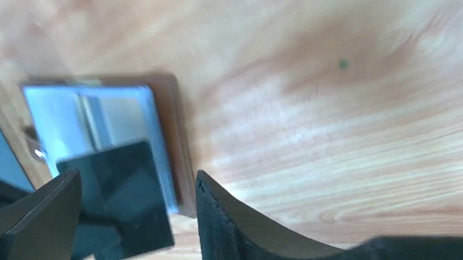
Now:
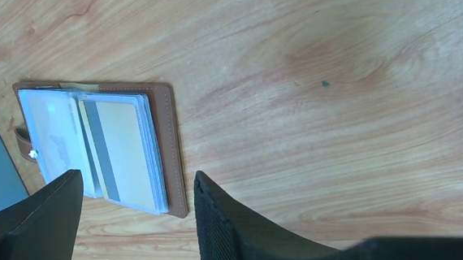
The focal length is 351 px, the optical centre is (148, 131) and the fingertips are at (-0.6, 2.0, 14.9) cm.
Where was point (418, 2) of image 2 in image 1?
out of view
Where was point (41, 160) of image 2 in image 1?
[49, 160]
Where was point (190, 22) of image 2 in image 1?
[191, 5]
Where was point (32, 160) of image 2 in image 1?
[41, 160]
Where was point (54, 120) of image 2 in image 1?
[60, 118]
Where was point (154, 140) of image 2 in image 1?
[160, 135]
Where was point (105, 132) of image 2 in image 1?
[109, 128]
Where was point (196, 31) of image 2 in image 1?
[199, 14]
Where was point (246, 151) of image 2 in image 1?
[258, 144]
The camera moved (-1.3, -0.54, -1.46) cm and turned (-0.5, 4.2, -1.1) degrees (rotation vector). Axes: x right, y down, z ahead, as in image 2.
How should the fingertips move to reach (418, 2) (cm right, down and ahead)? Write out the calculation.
Same point in image 1: out of view, so can't triangulate
Depth ≈ 13.9 cm
Right of the camera ≈ 10.9 cm
Down from the camera ≈ -5.2 cm
Offset = (right, down, depth) - fingertips = (10.9, -5.2, 13.9) - (-0.6, 2.0, 14.9) = (11.5, -7.2, -1.0) cm
Between the fingers? no
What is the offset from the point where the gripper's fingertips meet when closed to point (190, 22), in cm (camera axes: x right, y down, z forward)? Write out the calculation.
Same point in image 1: (191, 5)
Lens distortion: small
Without the rotation = (191, 5) rotated by (0.5, -4.2, 1.1) degrees = (168, 3)
Shift in x = 168 - 190 = -22 px
Pixels from centre = 168 - 148 = 20 px
Depth = (focal length · move right - pixels from centre · move ahead) / shift = (351 · (-1.3) - 20 · (-1.46)) / (-22) = (-456.3 - (-29.2)) / (-22) = -427.1 / (-22) = 19.4 cm
Right of the camera = (x - centre x) · depth / focal length = (190 - 148) · 19.4 / 351 = 2.3 cm
Down from the camera = (y - centre y) · depth / focal length = (22 - 131) · 19.4 / 351 = -6.0 cm
Offset = (right, down, depth) - fingertips = (2.3, -6.0, 19.4) - (-0.6, 2.0, 14.9) = (2.9, -8.0, 4.5) cm
Between the fingers? no
